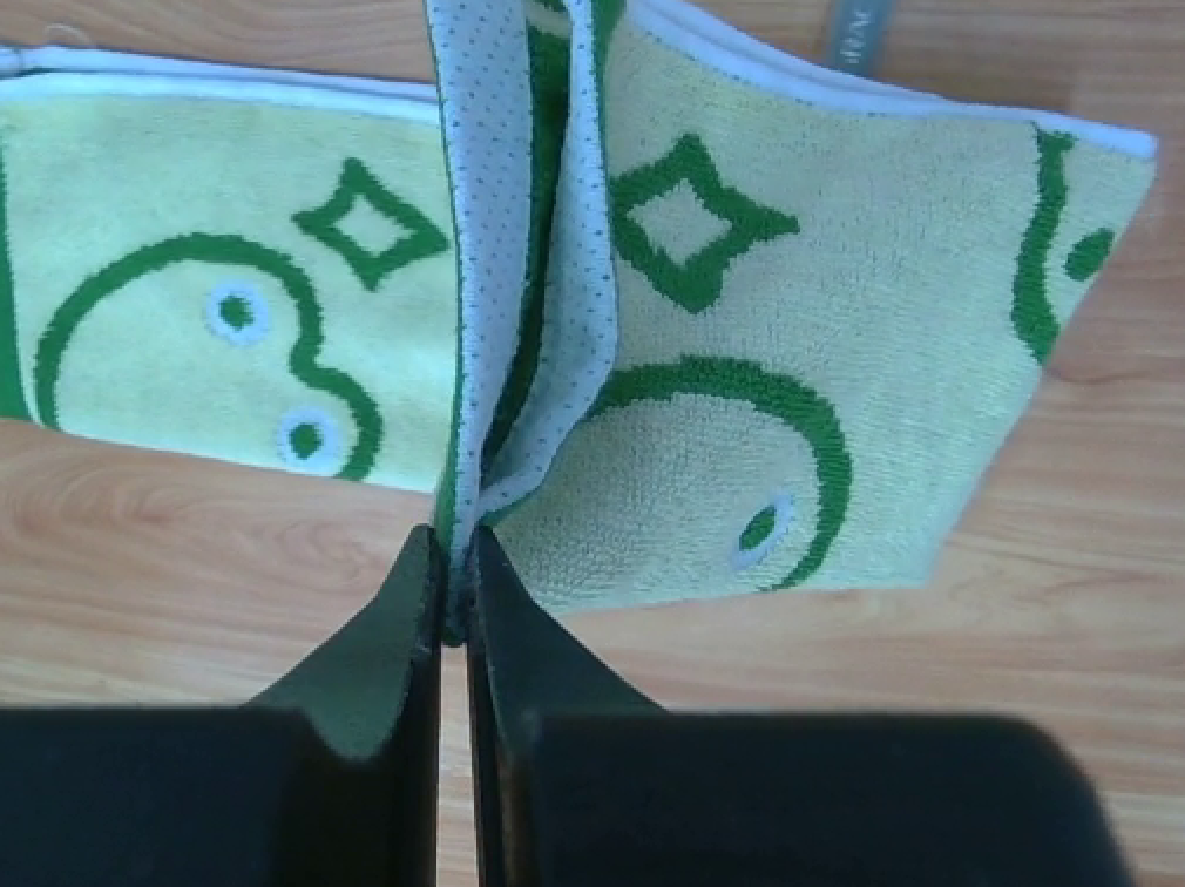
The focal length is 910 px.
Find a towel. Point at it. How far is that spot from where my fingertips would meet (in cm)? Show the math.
Where the fingertips would meet: pixel (457, 559), depth ≈ 14.9 cm
Towel: pixel (210, 249), depth ≈ 27.4 cm
Ahead = object depth - fingertip depth = 27.4 - 14.9 = 12.5 cm
Right of the fingertips ≈ -7.5 cm
Down from the fingertips ≈ -7.6 cm
Straight-line distance = √(ahead² + right² + down²) = √(12.5² + (-7.5)² + (-7.6)²) = 16.4 cm
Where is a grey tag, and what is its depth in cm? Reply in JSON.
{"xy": [845, 45], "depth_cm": 22.5}
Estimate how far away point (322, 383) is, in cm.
28.6
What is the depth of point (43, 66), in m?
0.26
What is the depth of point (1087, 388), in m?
0.25
